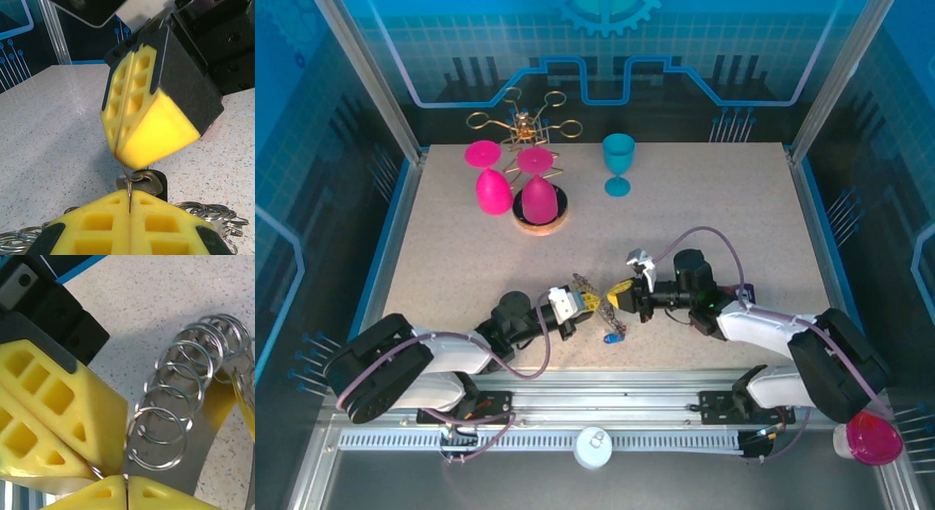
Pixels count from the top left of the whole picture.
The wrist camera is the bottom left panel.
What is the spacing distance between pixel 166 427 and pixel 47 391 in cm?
4.7

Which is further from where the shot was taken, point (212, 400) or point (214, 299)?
point (214, 299)

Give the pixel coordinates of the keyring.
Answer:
(177,393)

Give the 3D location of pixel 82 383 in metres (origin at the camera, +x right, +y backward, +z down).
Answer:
(-0.016, -0.117, 0.000)

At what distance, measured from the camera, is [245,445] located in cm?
24.0

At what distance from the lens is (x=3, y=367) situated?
0.128 meters

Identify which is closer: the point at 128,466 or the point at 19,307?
the point at 128,466

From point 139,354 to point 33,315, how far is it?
8.34 inches

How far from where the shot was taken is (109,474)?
0.108m

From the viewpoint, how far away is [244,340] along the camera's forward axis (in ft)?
0.509

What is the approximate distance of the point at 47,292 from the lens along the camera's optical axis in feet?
0.537

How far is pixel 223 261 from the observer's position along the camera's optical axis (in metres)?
0.407

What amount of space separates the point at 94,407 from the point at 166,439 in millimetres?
33

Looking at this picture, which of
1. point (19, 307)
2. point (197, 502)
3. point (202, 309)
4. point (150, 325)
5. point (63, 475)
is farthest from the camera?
point (150, 325)

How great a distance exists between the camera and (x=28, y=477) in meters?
0.111

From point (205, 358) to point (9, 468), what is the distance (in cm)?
8.9

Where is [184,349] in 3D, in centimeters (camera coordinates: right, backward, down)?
(2.5, -14.6, -1.5)

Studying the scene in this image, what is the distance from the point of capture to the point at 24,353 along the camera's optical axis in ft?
0.424
